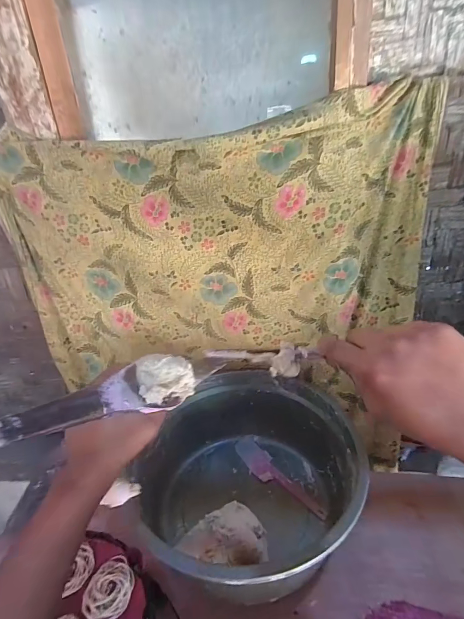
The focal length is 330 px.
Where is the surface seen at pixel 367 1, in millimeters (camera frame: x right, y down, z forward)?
(188, -427, 463)

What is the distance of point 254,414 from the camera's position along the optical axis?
807mm

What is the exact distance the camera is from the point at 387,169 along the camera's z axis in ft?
1.91

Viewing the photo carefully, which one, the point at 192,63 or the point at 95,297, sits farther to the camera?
the point at 95,297

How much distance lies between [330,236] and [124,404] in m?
0.44

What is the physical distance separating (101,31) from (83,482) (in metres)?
0.66

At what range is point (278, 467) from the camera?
2.387 feet

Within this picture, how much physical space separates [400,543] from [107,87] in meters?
0.94

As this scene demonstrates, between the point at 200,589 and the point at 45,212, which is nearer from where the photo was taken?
the point at 200,589

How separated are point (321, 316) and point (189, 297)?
26.5 cm

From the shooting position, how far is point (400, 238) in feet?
2.07

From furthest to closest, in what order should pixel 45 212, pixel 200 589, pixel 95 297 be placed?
pixel 95 297
pixel 45 212
pixel 200 589

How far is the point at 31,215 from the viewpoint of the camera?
629mm

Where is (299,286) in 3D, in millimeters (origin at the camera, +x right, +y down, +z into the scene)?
(130, -44, 638)

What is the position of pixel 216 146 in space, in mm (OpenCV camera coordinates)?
(-24, -251, 513)

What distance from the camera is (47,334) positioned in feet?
2.46

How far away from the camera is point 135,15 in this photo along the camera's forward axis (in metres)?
0.53

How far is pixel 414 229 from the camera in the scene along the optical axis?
0.61 metres

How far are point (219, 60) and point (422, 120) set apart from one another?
1.159 ft

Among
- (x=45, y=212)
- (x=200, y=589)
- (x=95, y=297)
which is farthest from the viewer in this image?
(x=95, y=297)

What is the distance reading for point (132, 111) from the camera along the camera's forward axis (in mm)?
595

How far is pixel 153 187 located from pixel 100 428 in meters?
0.41

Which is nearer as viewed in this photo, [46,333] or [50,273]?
[50,273]
